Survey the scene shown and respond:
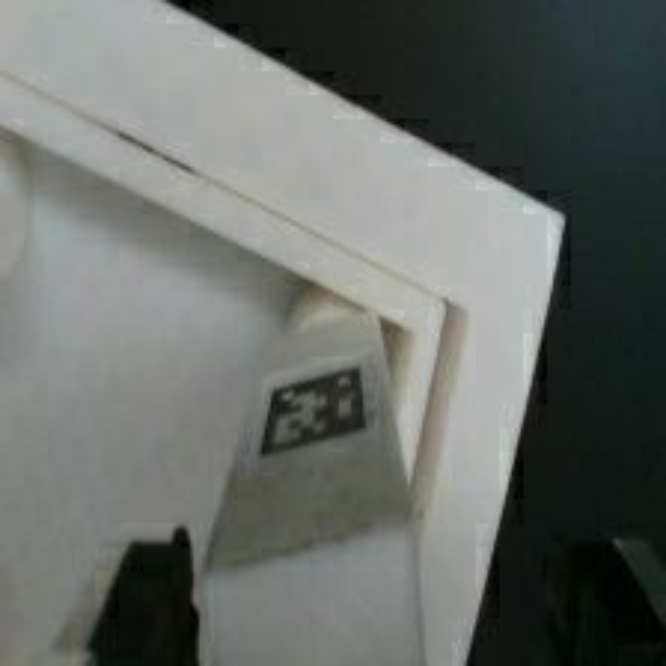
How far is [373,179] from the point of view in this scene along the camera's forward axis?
0.388 ft

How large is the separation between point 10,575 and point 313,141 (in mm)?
139

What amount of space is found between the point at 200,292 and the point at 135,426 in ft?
0.114

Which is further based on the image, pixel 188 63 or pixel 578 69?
pixel 578 69

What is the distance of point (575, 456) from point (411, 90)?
89mm

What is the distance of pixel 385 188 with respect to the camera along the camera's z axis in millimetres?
119

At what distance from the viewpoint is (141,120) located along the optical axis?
0.383 ft

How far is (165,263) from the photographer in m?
0.148

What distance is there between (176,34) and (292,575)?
0.271 ft

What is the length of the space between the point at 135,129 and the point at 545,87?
118 millimetres

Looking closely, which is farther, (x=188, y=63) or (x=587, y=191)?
(x=587, y=191)

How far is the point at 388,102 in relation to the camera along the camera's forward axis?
0.144 metres

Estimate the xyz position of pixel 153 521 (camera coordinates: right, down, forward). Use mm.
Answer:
(-63, 37, 160)

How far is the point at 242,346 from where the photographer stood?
0.496ft

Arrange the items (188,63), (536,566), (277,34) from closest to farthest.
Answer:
1. (188,63)
2. (277,34)
3. (536,566)

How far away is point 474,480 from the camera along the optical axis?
130 mm

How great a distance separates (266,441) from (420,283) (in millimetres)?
52

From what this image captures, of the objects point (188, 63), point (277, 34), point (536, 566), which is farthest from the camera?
point (536, 566)

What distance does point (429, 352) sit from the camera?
0.127 metres

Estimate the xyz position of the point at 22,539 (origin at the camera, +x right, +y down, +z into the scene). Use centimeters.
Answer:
(-10.8, 4.1, 16.1)

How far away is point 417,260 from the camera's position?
0.122m

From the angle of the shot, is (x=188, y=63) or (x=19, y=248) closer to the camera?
(x=188, y=63)

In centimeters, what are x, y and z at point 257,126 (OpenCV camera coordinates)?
(-2.0, -2.8, 11.6)
